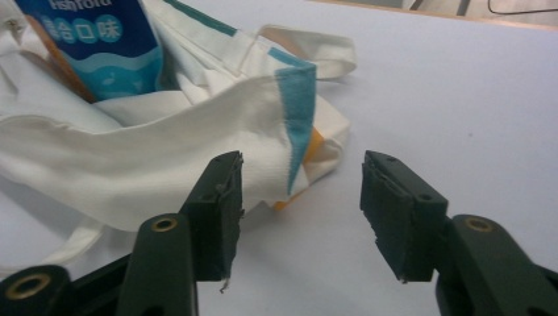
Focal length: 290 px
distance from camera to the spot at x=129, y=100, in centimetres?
20.8 centimetres
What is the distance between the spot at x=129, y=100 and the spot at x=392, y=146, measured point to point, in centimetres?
19.8 centimetres
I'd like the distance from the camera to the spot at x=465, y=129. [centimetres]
22.0 centimetres
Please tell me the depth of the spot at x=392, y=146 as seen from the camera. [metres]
0.216 metres
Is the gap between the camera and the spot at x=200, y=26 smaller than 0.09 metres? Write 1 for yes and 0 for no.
0
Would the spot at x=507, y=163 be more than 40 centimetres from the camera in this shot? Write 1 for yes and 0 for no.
0
